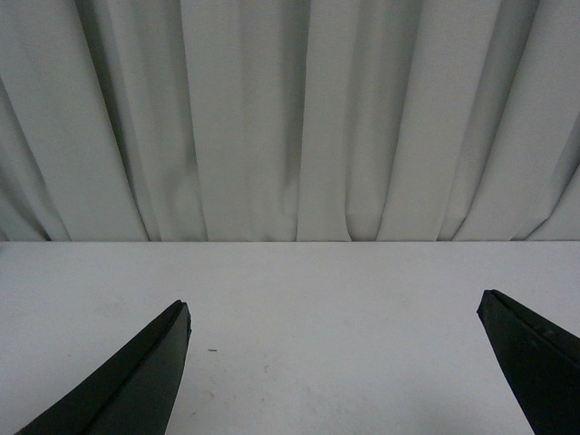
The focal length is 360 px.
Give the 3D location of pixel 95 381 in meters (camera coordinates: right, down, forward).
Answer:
(-0.040, 0.033, 0.073)

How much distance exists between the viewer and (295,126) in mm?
475

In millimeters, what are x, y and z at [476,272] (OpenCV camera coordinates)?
(270, 73, 522)

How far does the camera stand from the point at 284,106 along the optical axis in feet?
1.499

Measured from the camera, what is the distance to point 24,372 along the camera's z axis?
38.6cm

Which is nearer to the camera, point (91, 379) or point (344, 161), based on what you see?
point (91, 379)

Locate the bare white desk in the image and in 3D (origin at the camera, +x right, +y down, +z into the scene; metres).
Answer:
(299,300), at (0.012, 0.103, 0.476)

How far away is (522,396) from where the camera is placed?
0.271ft

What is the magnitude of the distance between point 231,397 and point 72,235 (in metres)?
0.410

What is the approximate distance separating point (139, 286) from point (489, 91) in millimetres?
527

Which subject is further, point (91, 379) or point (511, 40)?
point (511, 40)

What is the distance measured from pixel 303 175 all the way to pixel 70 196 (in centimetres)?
35.3

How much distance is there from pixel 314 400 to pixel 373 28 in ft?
1.330

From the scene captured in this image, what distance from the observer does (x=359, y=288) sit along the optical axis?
0.496 m

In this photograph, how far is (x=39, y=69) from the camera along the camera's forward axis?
0.427 m

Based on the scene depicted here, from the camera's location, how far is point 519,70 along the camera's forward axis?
420mm

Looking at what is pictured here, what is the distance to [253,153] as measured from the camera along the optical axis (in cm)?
48.9
